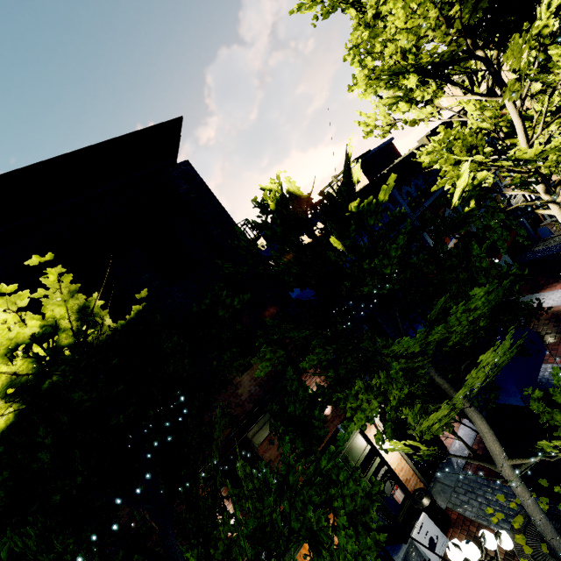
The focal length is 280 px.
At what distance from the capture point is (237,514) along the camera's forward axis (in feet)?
10.0

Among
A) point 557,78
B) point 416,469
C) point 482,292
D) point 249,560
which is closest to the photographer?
point 249,560

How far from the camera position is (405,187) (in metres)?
14.7

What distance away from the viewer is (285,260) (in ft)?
18.3

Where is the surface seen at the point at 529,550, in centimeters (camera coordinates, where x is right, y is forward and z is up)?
(591, 667, -641)

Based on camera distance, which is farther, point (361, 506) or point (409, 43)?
point (409, 43)

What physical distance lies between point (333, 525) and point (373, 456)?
5.51m

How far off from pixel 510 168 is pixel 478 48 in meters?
4.22

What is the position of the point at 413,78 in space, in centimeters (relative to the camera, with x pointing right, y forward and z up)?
(449, 948, 683)

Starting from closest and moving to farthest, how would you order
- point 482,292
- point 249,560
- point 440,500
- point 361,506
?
point 249,560 → point 361,506 → point 482,292 → point 440,500

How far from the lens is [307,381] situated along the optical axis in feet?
27.1

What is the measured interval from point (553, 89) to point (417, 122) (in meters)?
5.59

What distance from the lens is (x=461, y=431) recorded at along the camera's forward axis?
10.3 metres

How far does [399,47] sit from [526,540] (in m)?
14.6

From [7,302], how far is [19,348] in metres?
0.64

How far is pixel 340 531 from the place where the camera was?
279 centimetres

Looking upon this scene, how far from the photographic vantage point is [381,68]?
9219mm

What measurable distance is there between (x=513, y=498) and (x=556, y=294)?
9.91m

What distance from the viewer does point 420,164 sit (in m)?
14.5

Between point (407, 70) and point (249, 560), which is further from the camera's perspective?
point (407, 70)

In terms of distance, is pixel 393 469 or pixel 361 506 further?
pixel 393 469

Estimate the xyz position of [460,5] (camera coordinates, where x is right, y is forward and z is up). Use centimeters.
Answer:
(547, 852, 834)

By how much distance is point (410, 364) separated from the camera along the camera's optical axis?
531cm
